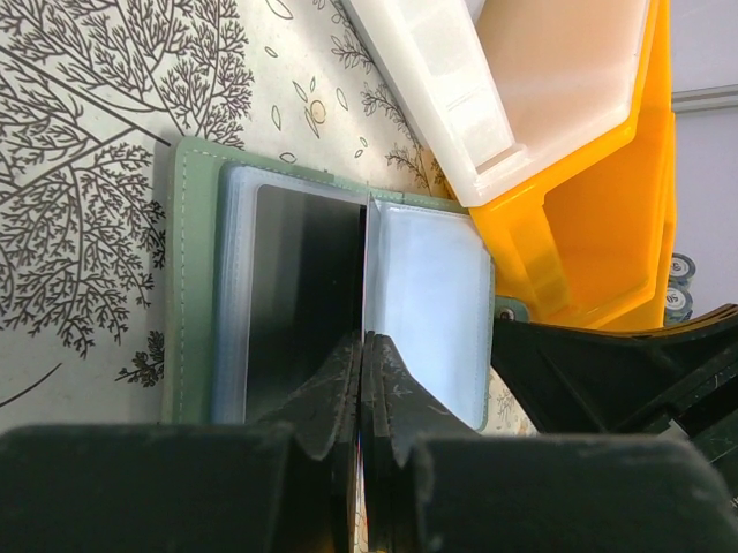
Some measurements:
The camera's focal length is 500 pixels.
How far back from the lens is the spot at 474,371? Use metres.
0.226 metres

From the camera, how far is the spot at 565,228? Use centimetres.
30.4 centimetres

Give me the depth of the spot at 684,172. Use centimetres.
79.6 centimetres

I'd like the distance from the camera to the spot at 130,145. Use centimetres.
11.2 centimetres

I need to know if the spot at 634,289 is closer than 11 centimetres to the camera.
nope

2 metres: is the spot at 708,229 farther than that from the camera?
nope

